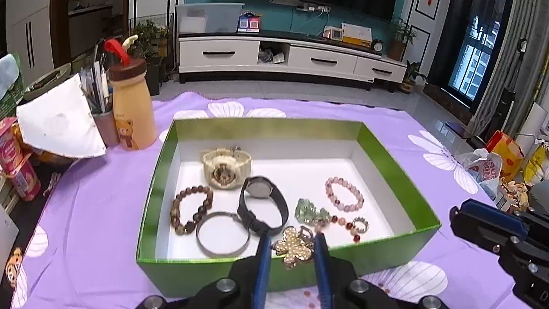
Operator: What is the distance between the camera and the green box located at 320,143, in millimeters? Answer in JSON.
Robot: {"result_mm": 361}
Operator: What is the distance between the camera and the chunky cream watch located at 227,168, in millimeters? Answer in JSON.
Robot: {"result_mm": 284}
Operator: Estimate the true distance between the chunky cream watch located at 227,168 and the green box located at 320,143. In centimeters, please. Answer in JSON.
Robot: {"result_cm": 15.0}
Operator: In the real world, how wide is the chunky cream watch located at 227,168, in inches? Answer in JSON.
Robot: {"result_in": 2.4}
